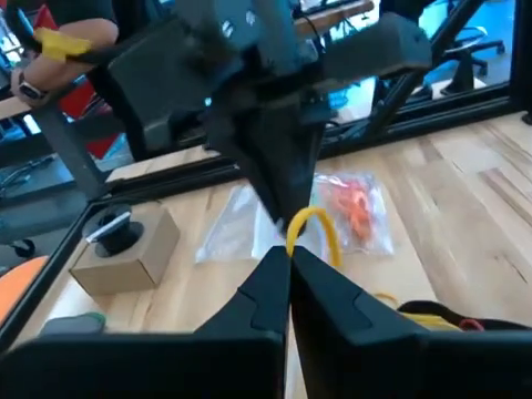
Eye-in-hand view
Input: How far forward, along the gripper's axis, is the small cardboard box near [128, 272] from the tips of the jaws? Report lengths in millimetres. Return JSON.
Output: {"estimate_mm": 287}
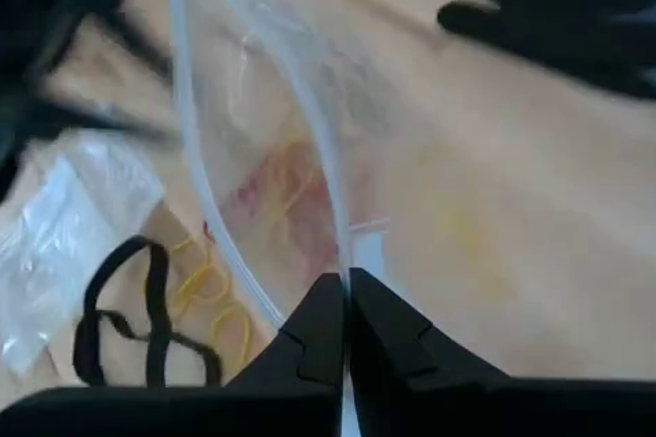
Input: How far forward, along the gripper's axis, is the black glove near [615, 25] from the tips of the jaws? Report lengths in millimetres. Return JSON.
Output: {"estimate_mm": 141}
